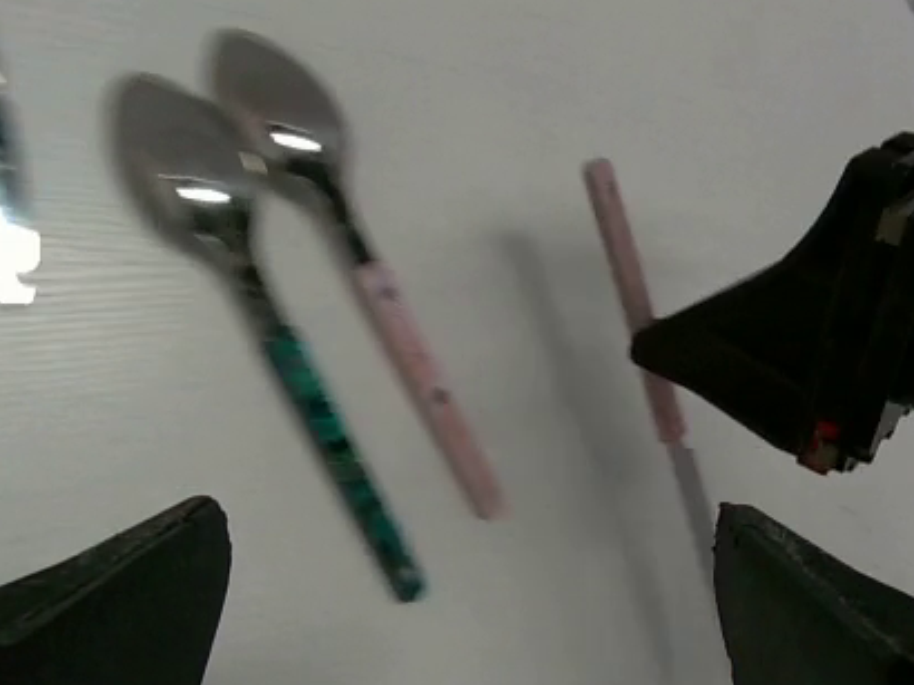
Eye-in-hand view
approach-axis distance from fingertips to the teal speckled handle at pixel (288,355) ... 5.4 inches
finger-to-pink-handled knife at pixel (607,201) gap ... 10.1 inches
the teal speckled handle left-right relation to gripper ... left
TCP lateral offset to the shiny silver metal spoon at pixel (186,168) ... left: 4.0 inches
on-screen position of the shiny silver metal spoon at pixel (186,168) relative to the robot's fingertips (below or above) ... above
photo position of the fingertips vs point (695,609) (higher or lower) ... higher
